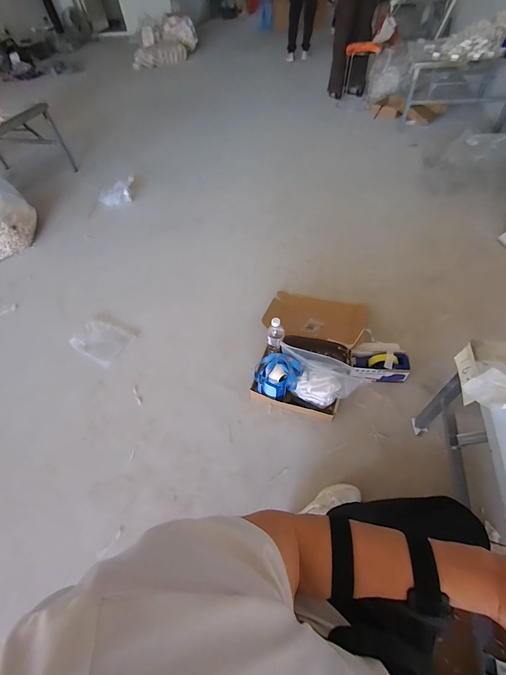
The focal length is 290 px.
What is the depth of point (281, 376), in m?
0.993
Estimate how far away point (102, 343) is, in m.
1.346
